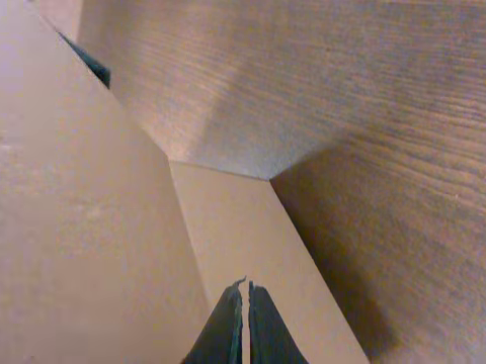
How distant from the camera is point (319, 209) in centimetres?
25.6

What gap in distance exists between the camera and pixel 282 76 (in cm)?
28.9

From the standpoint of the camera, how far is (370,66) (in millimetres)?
229

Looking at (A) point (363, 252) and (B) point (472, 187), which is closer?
(B) point (472, 187)

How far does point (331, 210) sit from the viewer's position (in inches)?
9.78

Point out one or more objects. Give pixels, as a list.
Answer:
- lid (47, 202)

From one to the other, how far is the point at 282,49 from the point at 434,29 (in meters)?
0.125

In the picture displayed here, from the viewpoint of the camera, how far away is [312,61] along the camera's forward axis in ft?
0.872

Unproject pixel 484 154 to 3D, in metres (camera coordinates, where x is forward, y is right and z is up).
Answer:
(0.179, 0.134, 0.015)

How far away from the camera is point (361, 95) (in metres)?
0.234

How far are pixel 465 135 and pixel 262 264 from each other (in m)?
0.141

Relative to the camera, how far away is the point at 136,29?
50.9 cm

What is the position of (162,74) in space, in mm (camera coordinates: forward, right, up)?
(445, -109, 146)

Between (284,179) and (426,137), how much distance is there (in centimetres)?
11.5

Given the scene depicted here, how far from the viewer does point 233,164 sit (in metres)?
0.331

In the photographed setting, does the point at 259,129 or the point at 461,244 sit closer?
the point at 461,244

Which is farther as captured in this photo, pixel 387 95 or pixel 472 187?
pixel 387 95

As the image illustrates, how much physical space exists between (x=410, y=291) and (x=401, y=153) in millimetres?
88
